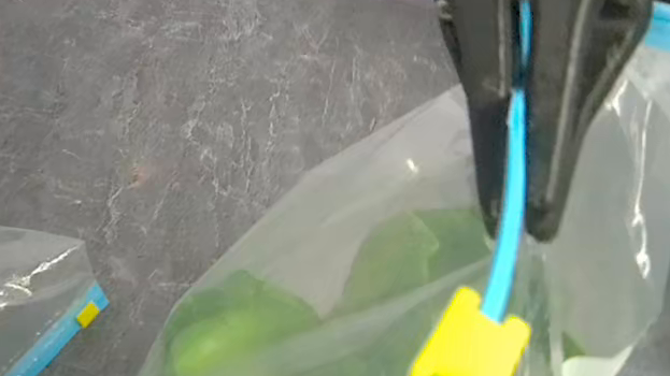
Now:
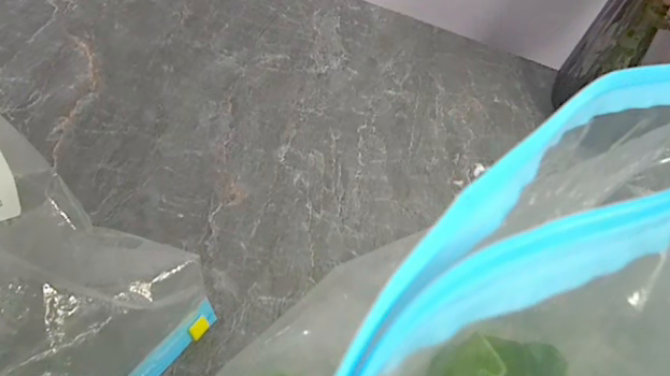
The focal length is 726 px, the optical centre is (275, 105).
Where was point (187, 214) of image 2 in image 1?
[85, 199]
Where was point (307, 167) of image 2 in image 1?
[215, 141]
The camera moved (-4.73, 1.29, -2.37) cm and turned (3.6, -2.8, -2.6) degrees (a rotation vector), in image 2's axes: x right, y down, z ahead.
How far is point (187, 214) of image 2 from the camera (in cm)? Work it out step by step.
In image 1: (85, 199)
Lens distortion: small, but non-square pixels can throw off triangulation
Estimated depth: about 52.5 cm
